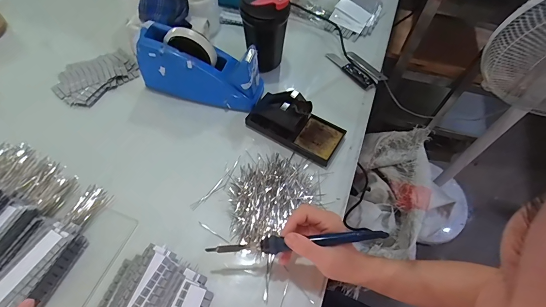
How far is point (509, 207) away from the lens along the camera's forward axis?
139.5 cm

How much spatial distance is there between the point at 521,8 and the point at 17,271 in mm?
844

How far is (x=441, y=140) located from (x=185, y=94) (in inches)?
53.59

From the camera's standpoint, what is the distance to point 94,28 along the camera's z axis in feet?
2.180

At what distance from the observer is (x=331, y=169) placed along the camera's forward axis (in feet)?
1.746

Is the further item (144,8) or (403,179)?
(403,179)

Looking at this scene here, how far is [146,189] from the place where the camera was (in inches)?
19.44

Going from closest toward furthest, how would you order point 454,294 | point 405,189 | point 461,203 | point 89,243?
point 454,294
point 89,243
point 405,189
point 461,203

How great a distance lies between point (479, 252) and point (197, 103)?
1.328 m

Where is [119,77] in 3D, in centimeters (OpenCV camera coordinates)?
(-29.1, -14.4, 60.6)

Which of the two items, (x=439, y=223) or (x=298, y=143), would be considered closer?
(x=298, y=143)

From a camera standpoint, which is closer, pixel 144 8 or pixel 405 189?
pixel 144 8

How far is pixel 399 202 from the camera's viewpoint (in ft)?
2.994

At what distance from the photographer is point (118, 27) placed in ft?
2.152

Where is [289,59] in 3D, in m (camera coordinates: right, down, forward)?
(0.034, -0.191, 0.650)

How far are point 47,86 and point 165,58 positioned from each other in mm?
253

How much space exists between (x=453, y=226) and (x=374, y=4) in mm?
1045

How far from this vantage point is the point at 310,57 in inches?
25.95

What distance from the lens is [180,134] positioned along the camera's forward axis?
561 millimetres

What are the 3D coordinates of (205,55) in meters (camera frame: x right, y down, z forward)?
(-0.111, -0.163, 0.531)

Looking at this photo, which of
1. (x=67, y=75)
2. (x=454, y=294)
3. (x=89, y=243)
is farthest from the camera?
(x=67, y=75)

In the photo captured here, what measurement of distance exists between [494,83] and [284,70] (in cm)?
50.5

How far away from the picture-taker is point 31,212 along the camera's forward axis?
1.405 ft
